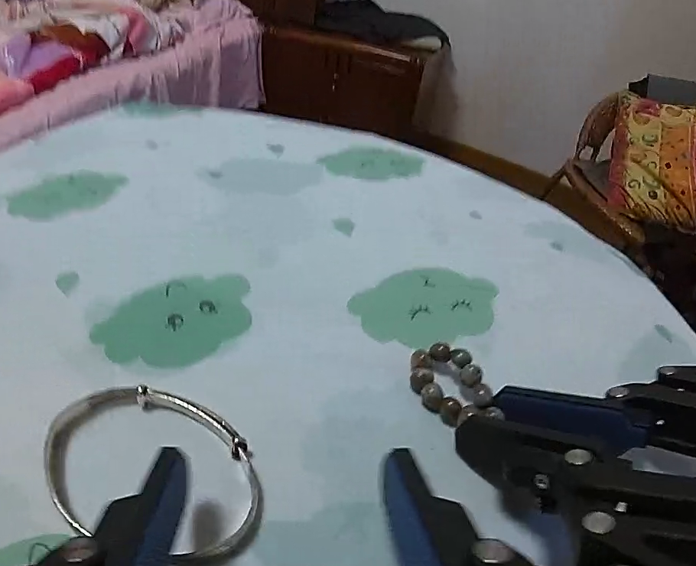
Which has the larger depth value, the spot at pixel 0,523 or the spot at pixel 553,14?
the spot at pixel 553,14

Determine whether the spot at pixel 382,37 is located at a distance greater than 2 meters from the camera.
no

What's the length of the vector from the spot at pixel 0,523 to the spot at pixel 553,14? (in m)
around 1.841 meters

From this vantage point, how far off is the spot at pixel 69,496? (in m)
around 0.114 meters

